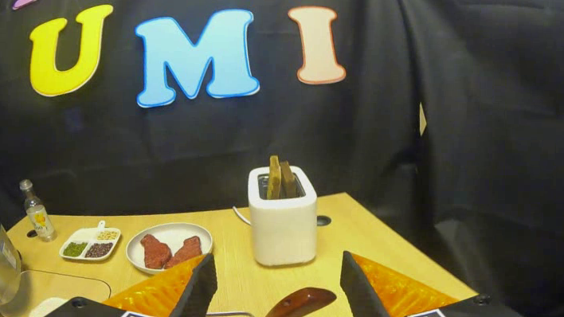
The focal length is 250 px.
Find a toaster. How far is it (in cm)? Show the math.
Position in the image: (282, 225)
Opposite edges: (250, 216), (316, 214)
Apparent size = √((316 - 250)² + (216 - 214)²) = 66 px
Physical size ≈ 11.8 cm
Distance from the camera = focal length × physical size / apparent size = 250 × 11.8 / 66 = 44.7 cm
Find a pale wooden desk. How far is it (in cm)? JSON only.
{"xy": [402, 243], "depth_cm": 47.6}
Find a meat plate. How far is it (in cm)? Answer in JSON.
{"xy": [168, 248], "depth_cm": 50.2}
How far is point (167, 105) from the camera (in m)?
0.70
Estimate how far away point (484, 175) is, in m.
0.63
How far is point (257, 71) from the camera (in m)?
0.73
